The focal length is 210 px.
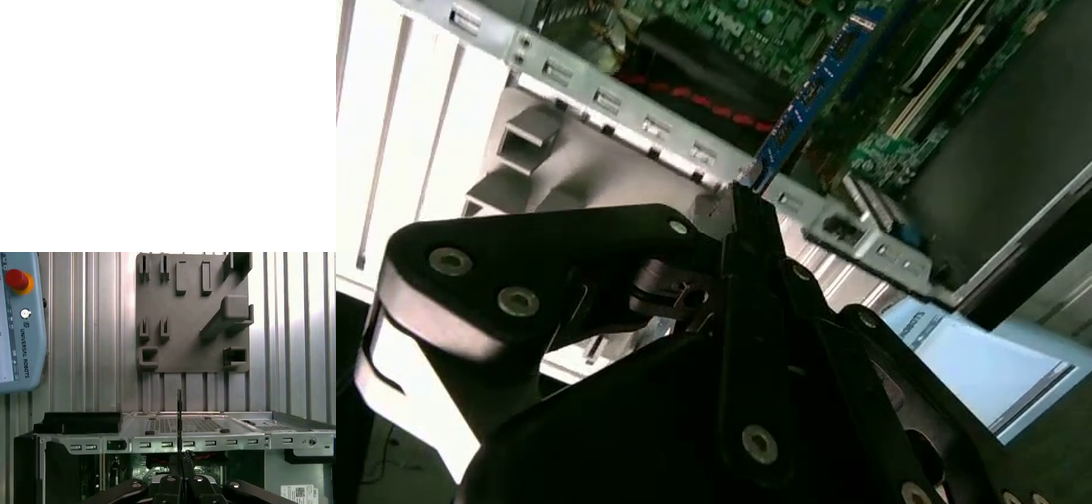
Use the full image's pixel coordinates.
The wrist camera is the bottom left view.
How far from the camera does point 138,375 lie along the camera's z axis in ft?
1.246

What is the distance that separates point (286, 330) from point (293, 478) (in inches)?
10.83

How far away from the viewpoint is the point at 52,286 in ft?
1.229

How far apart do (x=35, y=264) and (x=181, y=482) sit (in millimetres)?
401

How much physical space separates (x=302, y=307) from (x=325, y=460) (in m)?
0.298

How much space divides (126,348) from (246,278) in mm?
256

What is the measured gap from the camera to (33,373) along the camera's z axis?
1.089 feet

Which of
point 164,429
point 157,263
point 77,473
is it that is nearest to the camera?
point 164,429

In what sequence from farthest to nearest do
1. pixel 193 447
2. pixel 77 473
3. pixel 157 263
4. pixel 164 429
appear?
pixel 157 263 > pixel 77 473 > pixel 164 429 > pixel 193 447

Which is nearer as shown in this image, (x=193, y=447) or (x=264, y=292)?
(x=193, y=447)

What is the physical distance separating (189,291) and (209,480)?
1.128 feet

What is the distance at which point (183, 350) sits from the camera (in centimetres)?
37.7

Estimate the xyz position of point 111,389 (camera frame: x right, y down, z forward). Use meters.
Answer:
(-0.101, 0.015, 0.377)

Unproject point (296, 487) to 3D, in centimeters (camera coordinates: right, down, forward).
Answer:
(14.3, 11.9, 22.9)

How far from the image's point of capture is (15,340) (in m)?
0.334

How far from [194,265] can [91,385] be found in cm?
28.9

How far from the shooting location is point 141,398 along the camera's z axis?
1.250 ft

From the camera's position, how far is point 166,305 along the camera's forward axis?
1.235 ft

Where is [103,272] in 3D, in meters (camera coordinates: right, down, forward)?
(-0.118, -0.199, 0.379)

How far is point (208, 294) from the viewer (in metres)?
0.378

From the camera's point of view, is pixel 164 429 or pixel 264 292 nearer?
pixel 164 429

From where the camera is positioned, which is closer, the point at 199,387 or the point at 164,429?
the point at 164,429

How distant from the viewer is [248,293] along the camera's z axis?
388 millimetres
